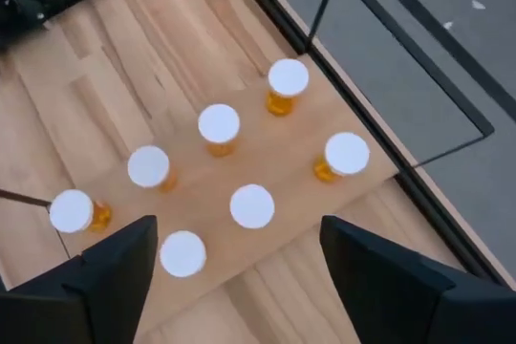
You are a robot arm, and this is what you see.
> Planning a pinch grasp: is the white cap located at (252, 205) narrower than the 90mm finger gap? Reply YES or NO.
YES
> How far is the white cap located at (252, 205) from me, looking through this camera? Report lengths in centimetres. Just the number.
31.7
